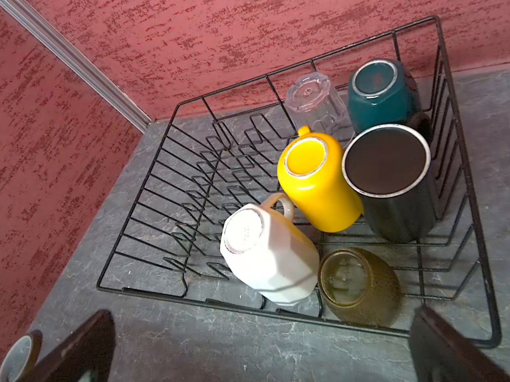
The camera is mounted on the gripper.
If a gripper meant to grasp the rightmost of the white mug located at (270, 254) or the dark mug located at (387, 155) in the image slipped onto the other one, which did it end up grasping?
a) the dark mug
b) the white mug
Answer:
b) the white mug
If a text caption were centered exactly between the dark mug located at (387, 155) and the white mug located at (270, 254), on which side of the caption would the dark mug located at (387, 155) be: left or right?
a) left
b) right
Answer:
b) right
